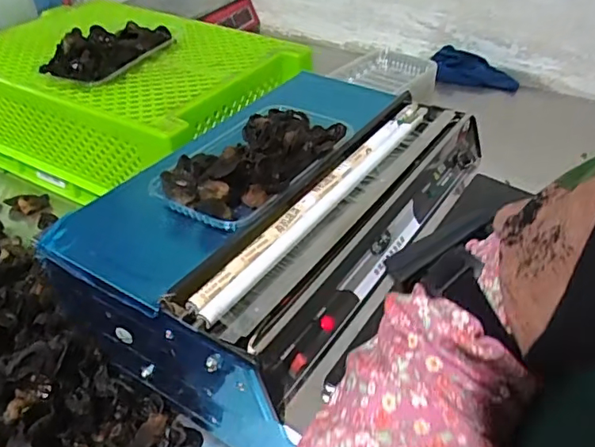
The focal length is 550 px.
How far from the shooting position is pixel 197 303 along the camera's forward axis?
18.25 inches

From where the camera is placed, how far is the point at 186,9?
166.8cm

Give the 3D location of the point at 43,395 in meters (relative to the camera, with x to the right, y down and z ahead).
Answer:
(-0.244, 0.164, 0.522)

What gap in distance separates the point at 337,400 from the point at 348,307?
22.7cm

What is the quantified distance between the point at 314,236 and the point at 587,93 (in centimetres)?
94.6

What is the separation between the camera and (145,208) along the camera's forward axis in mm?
550

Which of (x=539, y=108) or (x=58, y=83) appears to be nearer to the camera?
(x=58, y=83)

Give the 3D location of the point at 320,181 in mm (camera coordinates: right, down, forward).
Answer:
(26, -47, 611)

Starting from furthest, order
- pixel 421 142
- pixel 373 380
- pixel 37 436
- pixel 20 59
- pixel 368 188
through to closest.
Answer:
pixel 20 59 → pixel 421 142 → pixel 368 188 → pixel 37 436 → pixel 373 380

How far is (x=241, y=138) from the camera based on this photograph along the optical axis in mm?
669

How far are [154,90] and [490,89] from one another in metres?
0.803

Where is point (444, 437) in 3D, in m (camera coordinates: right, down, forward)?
(0.069, 0.100, 0.256)

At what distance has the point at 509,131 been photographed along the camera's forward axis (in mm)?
1229

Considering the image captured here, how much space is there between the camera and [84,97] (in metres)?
0.759

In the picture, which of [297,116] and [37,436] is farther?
[297,116]

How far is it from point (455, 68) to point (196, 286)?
100.2cm

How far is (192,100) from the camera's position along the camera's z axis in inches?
30.66

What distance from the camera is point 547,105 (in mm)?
1219

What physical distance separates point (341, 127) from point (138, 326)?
33.6 centimetres

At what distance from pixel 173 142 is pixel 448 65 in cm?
80.9

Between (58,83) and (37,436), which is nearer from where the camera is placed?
(37,436)

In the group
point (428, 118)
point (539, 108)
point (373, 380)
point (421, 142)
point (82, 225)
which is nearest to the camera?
point (373, 380)

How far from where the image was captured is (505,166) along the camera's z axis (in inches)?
48.73
